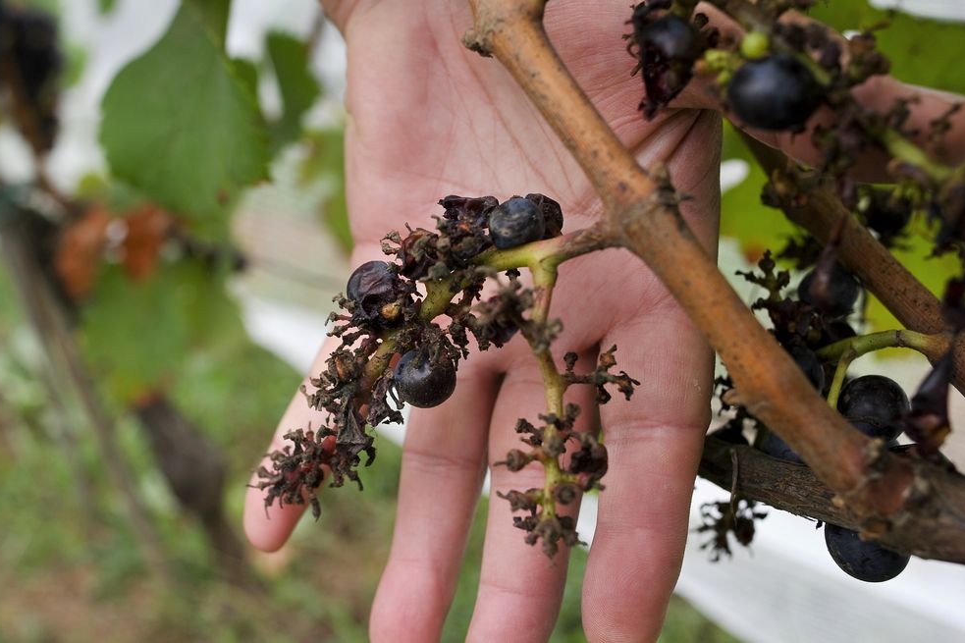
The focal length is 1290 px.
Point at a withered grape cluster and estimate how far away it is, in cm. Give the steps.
Location: (426, 355)
Edges: (316, 513), (562, 212)
Span in the image = √((562 − 316)² + (513 − 212)²) = 389 px
Real span ≈ 7.6 cm
Distance from the camera = focal length × real span / span in the image = 1290 × 7.6 / 389 = 25.2 cm
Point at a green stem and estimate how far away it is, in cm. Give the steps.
Location: (876, 345)
Edges: (822, 360), (946, 336)
Span in the image = √((946 − 822)² + (360 − 336)²) = 126 px
Real span ≈ 2.4 cm
Distance from the camera = focal length × real span / span in the image = 1290 × 2.4 / 126 = 24.6 cm
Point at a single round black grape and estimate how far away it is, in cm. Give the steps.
Location: (862, 556)
Edges: (825, 538), (901, 572)
Span in the image = √((901 − 825)² + (572 − 538)²) = 83 px
Real span ≈ 1.6 cm
Distance from the camera = focal length × real span / span in the image = 1290 × 1.6 / 83 = 24.9 cm
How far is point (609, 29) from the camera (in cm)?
30.1
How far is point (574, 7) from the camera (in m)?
0.31
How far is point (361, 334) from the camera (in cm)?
26.1
